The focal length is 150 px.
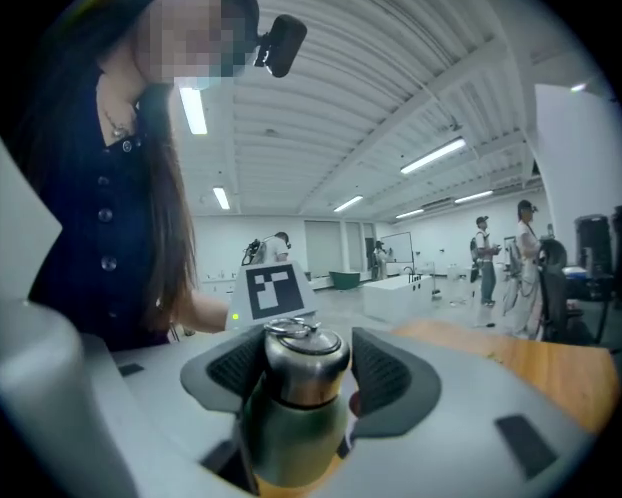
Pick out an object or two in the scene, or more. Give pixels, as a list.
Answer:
- lid (300,358)

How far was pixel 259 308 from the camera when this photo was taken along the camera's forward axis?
136 mm

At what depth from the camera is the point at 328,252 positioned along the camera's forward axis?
5.024m

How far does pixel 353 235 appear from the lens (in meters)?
5.289

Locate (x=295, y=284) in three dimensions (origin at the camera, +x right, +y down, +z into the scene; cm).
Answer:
(-1.8, 4.1, 17.0)

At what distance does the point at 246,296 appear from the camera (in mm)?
139

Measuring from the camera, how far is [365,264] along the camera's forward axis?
5264 mm

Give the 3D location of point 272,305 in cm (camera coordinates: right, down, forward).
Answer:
(-3.9, 5.7, 14.4)

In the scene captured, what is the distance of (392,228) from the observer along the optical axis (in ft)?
18.150

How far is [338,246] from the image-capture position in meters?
5.155

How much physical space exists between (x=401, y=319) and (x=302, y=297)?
111.45 inches

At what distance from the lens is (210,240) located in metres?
3.832
